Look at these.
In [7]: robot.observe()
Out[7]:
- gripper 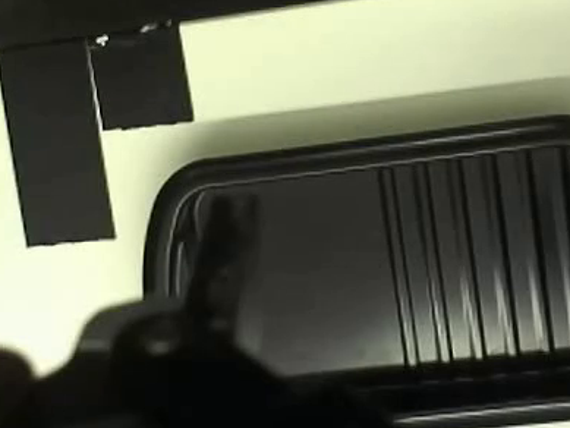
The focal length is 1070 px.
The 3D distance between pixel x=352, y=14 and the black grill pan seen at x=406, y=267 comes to 5.4 inches.
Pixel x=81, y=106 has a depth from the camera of 23.1 inches.
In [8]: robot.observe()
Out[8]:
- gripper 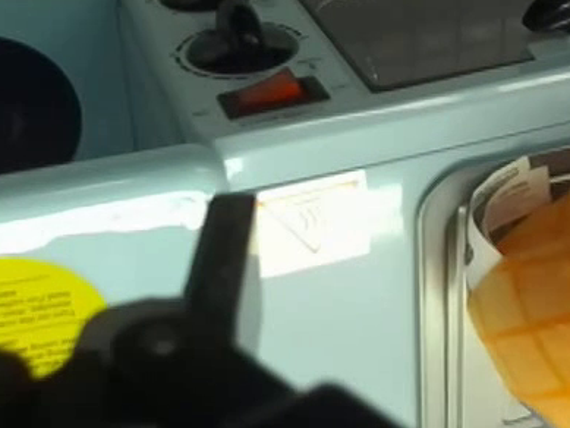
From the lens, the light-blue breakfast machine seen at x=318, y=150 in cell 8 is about 12.2 inches away.
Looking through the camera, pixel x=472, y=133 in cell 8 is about 12.7 inches away.
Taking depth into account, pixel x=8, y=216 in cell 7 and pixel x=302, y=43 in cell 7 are 7.6 inches apart.
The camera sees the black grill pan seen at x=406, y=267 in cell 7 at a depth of 22.7 inches.
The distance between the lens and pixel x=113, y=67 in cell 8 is 18.9 inches.
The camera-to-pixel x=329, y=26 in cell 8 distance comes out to 14.6 inches.
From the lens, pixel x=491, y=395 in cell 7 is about 22.8 inches away.
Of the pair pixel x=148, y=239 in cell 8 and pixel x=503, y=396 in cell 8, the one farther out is pixel x=503, y=396 in cell 8.
